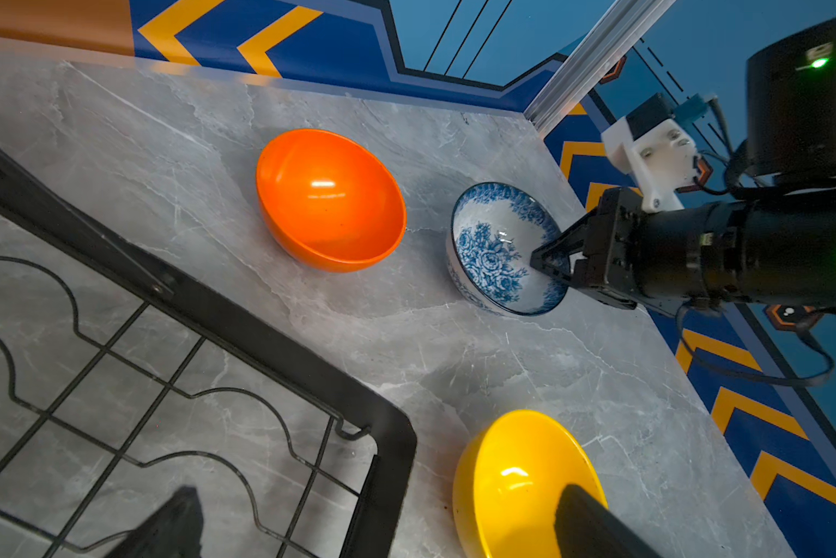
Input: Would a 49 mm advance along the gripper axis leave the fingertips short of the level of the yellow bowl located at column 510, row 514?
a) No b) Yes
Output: b
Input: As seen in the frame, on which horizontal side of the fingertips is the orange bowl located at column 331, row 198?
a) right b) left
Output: b
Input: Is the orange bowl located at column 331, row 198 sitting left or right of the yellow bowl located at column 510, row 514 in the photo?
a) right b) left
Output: b
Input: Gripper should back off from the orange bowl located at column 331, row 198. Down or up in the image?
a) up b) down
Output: b
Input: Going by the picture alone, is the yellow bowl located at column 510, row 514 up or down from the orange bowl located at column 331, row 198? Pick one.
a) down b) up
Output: a
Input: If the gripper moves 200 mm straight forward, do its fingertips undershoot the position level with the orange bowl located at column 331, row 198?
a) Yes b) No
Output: a
